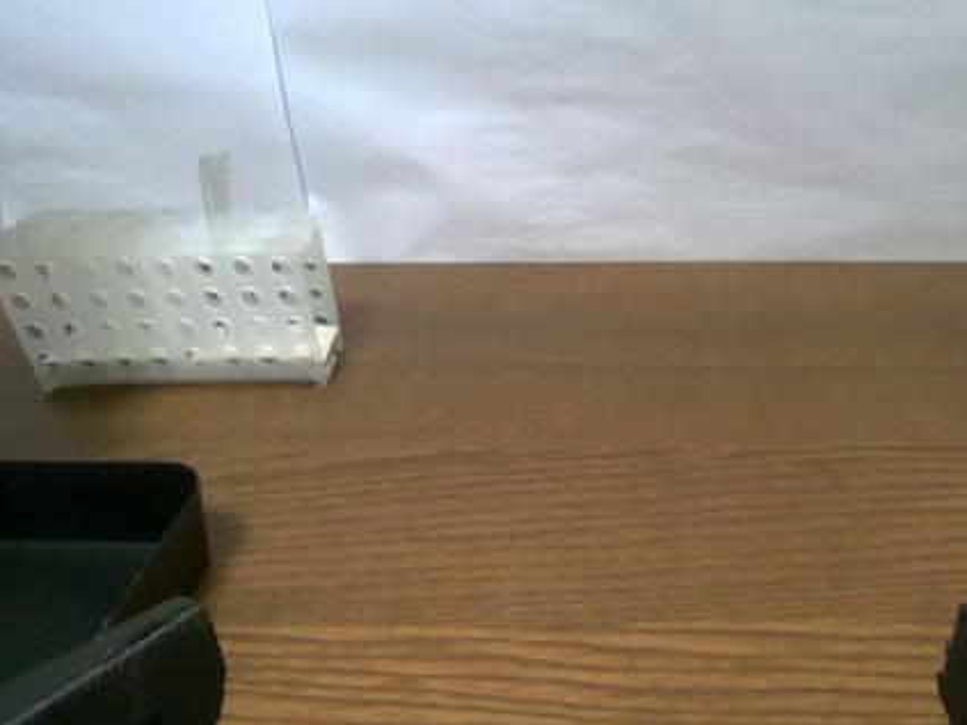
[request] Would the black plastic tray near 24,483 remain out ahead of the end effector after it moves 100 millimeters forward?
[reply] yep
[request] Do I correct left or right to get aligned with the black plastic tray near 24,483?
[reply] left
[request] to reach the white perforated plastic rack near 163,303 do the jaws go right?
[reply] nope
[request] How far back from the lens is the white perforated plastic rack near 163,303 (mm)? A rough figure will do.
[reply] 436
